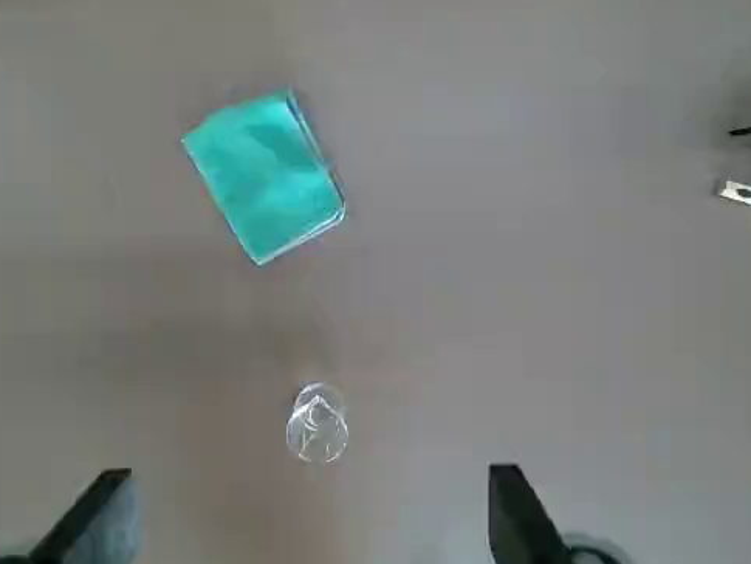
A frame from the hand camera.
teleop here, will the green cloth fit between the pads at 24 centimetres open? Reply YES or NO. YES.
